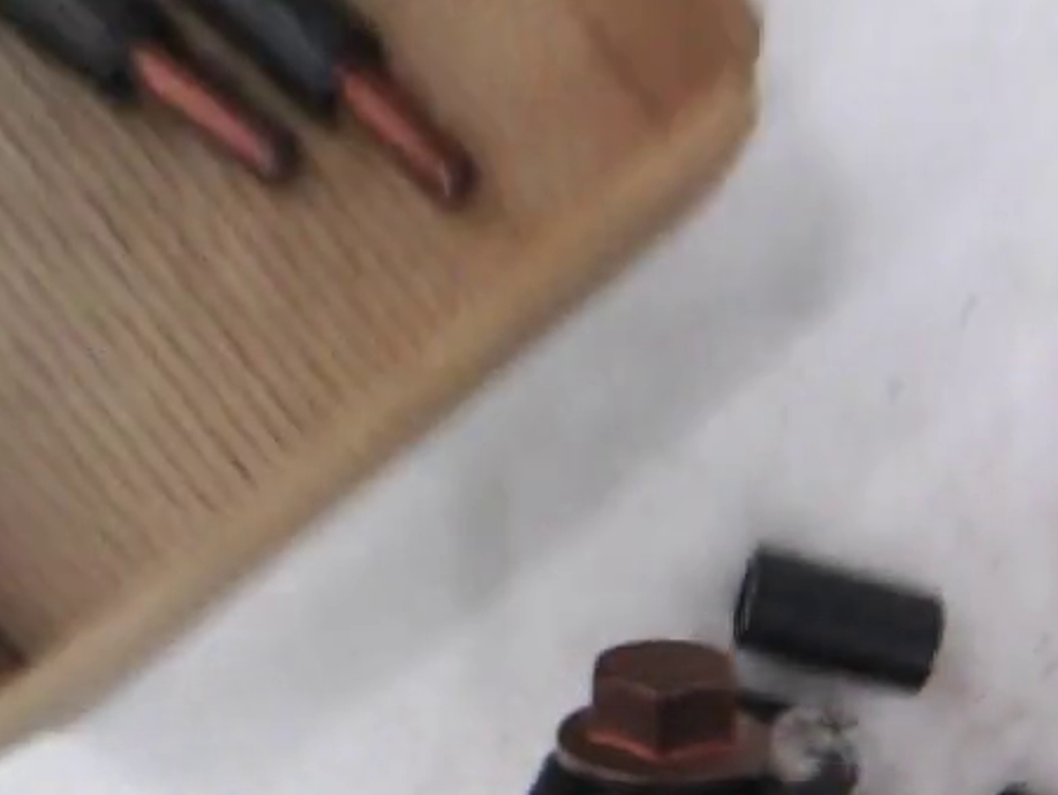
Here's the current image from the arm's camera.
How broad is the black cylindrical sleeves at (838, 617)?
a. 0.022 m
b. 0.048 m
a

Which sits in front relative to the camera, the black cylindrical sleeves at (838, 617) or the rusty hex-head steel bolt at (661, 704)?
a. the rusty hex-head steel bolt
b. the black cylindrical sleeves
a

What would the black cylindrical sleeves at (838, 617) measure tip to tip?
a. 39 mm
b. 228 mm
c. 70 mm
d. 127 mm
a

